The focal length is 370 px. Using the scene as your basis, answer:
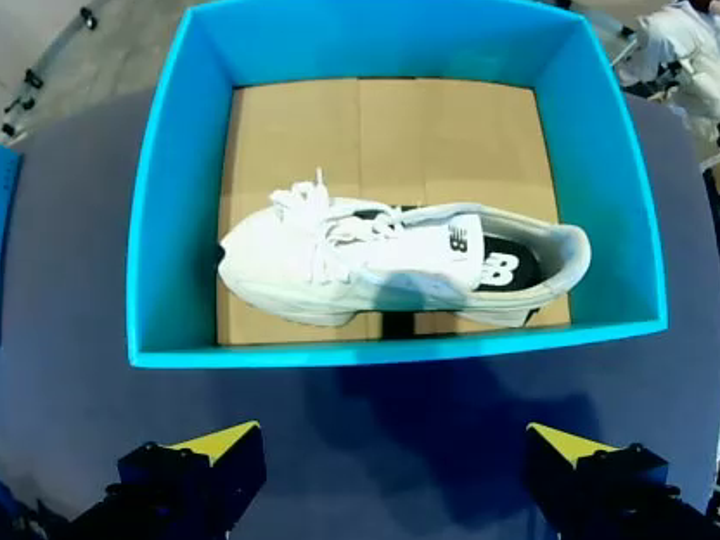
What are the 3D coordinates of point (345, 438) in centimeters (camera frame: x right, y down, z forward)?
(-1.6, 15.7, 31.6)

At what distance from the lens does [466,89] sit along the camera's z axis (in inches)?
14.57

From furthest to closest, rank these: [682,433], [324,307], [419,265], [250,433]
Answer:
[682,433]
[324,307]
[419,265]
[250,433]

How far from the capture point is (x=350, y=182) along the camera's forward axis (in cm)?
35.3

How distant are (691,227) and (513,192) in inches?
11.87

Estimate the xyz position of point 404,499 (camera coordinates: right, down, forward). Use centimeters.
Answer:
(3.9, 22.4, 30.5)

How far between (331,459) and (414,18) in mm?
423

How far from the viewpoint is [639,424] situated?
12.20 inches

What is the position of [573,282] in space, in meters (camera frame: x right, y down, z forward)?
(0.147, 0.007, 0.221)

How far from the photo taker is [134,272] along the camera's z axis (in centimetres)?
20.2

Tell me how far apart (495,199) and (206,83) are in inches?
12.23

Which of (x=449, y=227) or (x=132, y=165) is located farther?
(x=132, y=165)

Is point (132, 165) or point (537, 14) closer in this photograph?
point (537, 14)

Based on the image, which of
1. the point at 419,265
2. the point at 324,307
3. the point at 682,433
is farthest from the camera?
the point at 682,433

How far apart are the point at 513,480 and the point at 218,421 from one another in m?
0.305

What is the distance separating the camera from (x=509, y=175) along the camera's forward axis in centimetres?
35.4

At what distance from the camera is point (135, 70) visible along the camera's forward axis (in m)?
1.297

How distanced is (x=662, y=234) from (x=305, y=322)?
0.444m

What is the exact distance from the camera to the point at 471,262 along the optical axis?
225 millimetres

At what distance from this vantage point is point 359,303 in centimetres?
25.9

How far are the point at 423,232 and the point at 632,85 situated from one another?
65.82 inches

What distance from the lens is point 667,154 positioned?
37.0 centimetres

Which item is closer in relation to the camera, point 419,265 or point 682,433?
point 419,265
